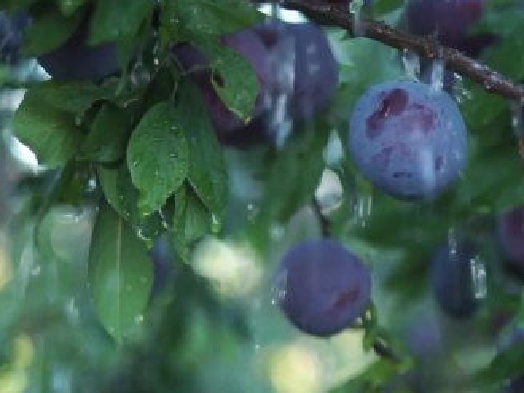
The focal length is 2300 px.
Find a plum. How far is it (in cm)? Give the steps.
Location: (408, 139)
Endpoints: (362, 96), (454, 182)
Span in the image = √((454 − 362)² + (182 − 96)²) = 126 px
Physical span ≈ 4.5 cm
Depth = focal length × physical span ÷ span in the image = 2300 × 4.5 ÷ 126 = 82.1 cm
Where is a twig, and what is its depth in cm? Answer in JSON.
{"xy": [497, 78], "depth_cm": 79.9}
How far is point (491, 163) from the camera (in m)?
0.963
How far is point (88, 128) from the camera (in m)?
0.784
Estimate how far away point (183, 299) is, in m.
1.148
